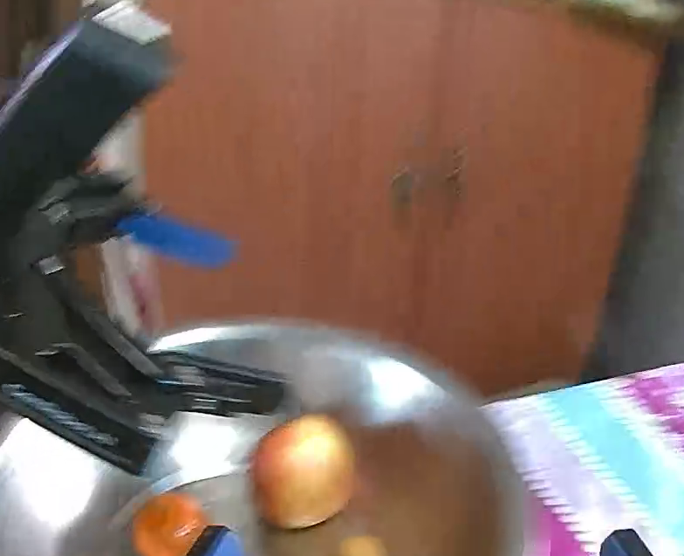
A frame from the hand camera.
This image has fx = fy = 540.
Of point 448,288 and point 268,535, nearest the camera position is point 268,535.
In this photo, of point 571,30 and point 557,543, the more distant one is point 571,30.
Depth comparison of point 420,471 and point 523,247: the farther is point 523,247.
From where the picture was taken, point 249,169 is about 28 in away.
